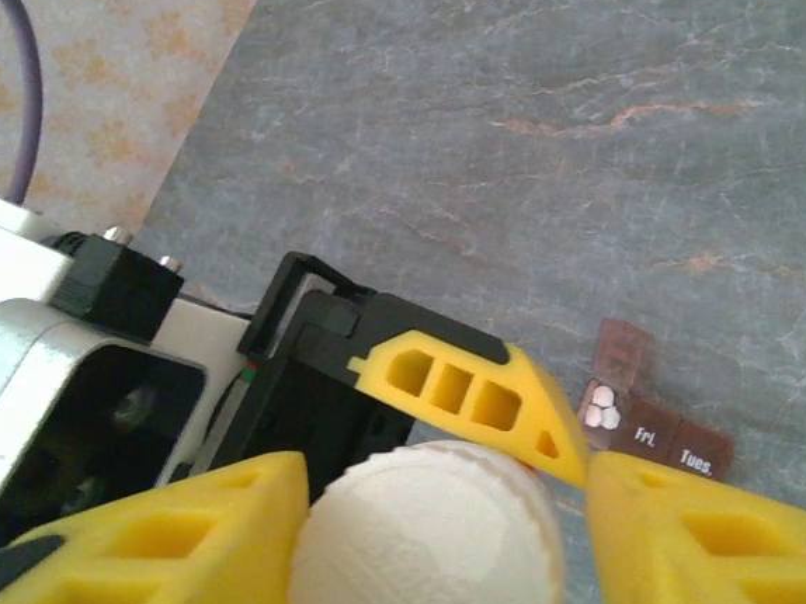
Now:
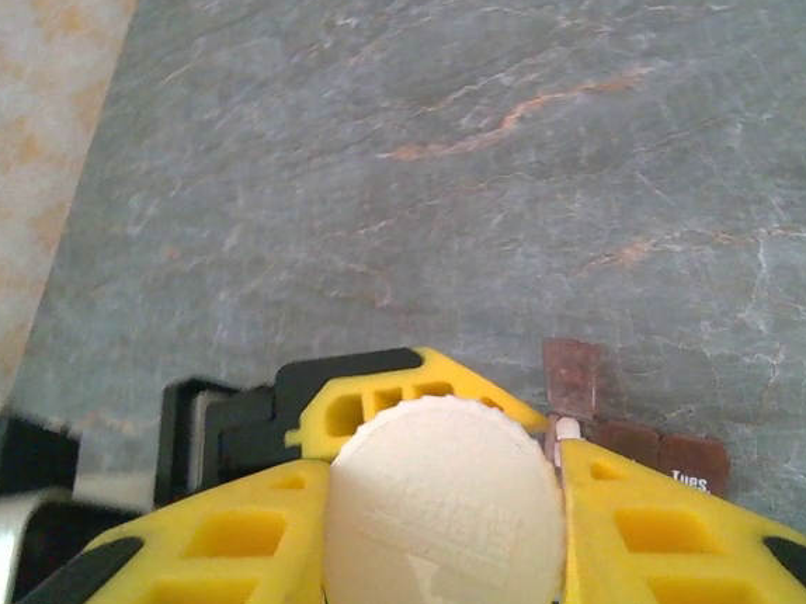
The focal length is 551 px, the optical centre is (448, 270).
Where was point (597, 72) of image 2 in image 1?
[710, 94]
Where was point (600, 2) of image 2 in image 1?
[731, 29]
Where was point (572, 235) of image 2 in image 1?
[649, 235]
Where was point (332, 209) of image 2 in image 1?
[439, 161]
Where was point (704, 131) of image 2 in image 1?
[793, 172]
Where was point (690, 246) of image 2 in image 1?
[752, 270]
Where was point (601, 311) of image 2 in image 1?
[658, 306]
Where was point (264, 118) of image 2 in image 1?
[395, 63]
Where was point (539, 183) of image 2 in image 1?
[632, 182]
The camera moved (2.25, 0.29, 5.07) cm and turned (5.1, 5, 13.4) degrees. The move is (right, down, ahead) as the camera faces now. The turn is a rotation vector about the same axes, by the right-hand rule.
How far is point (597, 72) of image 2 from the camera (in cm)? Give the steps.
In image 1: (710, 94)
Lens distortion: small
Without the rotation = (710, 94) rotated by (-5.1, -5, -13.4) degrees = (609, 104)
Shift in y = 104 - 72 = 32 px
Pixels from centre = 104 - 270 = -166 px
Depth = (focal length × move down - pixels from centre × move ahead) / shift = (551 × 0.29 - (-166) × 5.07) / 32 = (159.79 - (-841.62)) / 32 = 1001.41 / 32 = 31.3 cm
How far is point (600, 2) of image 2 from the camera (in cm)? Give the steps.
In image 1: (731, 29)
Lens distortion: small
Without the rotation = (731, 29) rotated by (-5.1, -5, -13.4) degrees = (611, 43)
Shift in y = 43 - 2 = 41 px
Pixels from centre = 43 - 270 = -227 px
Depth = (focal length × move down - pixels from centre × move ahead) / shift = (551 × 0.29 - (-227) × 5.07) / 41 = (159.79 - (-1150.89)) / 41 = 1310.68 / 41 = 32.0 cm
